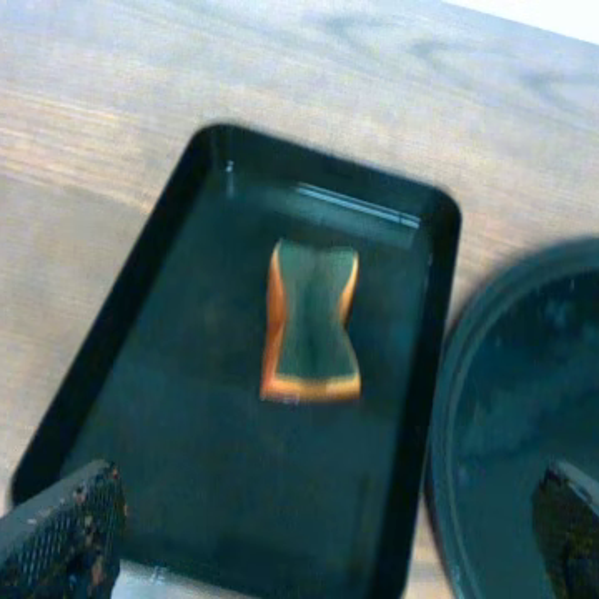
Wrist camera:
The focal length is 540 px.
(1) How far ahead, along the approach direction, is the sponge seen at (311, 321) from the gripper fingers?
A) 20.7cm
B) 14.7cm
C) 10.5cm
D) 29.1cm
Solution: A)
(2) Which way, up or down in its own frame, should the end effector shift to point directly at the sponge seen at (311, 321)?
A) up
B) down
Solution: B)
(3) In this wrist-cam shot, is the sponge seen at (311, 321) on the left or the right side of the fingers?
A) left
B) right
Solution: A)
